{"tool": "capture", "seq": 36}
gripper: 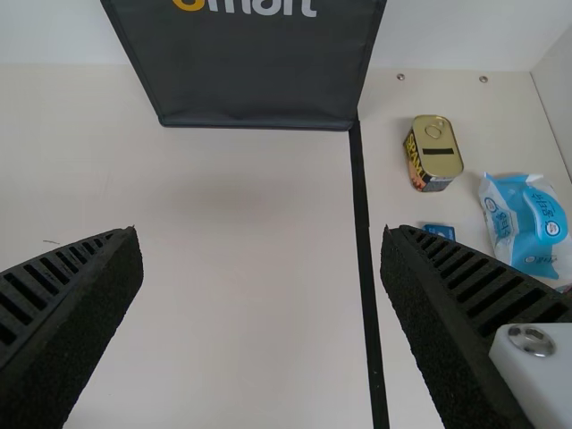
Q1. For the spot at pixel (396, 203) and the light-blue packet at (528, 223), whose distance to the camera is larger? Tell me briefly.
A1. I think the spot at pixel (396, 203).

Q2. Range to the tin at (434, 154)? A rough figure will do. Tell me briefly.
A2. Somewhere near 470 mm.

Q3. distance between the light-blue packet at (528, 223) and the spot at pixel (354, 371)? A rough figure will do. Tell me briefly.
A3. The distance is about 271 mm.

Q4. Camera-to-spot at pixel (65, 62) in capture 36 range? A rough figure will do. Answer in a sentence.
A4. The camera is 579 mm from the spot at pixel (65, 62) in capture 36.

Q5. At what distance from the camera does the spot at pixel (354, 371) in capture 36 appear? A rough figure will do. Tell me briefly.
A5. It's 397 mm away.

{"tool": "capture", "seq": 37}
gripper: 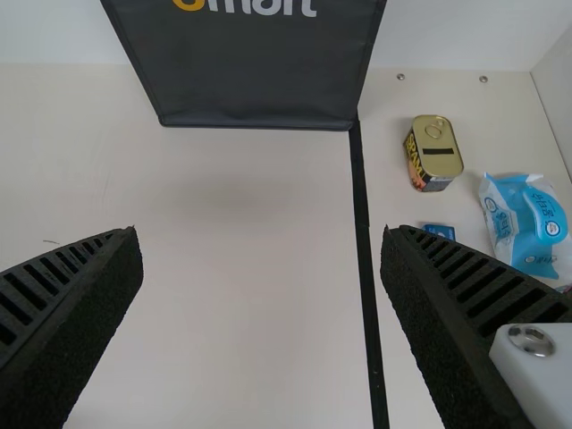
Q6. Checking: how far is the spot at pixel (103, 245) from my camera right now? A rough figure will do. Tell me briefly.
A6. Depth: 99 mm.

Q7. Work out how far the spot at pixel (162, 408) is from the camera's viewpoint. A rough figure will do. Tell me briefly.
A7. The camera is 377 mm from the spot at pixel (162, 408).

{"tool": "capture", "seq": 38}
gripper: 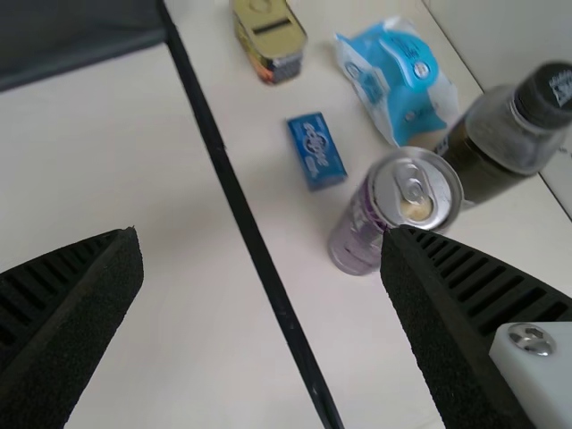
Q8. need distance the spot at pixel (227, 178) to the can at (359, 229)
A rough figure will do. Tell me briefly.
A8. They're about 174 mm apart.

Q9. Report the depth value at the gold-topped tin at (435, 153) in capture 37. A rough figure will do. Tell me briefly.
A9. It's roughly 471 mm from the lens.

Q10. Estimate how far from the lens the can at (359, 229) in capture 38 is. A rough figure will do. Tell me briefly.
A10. About 237 mm.

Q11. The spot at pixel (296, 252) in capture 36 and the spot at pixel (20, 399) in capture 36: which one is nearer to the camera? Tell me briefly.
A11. Going with the spot at pixel (20, 399) in capture 36.

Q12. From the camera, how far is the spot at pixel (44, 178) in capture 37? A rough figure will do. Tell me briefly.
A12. It's about 490 mm away.

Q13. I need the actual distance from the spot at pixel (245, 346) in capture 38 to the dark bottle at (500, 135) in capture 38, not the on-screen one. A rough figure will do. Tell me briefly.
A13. About 266 mm.

